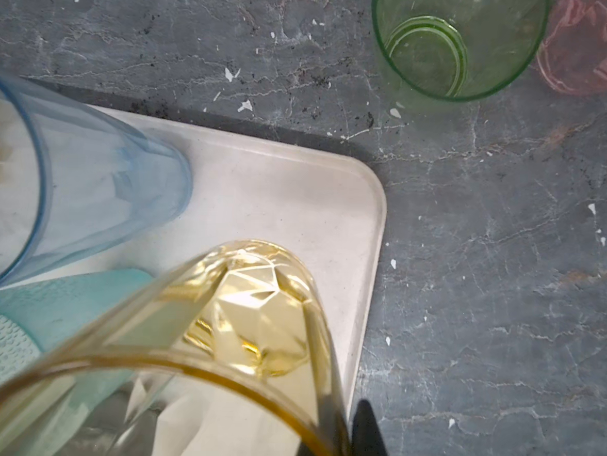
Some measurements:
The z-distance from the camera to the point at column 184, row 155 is 27 centimetres.
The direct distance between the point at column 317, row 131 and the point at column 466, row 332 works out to 18 centimetres.
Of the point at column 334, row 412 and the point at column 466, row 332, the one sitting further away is the point at column 466, row 332.
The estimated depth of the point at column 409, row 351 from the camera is 27 centimetres.
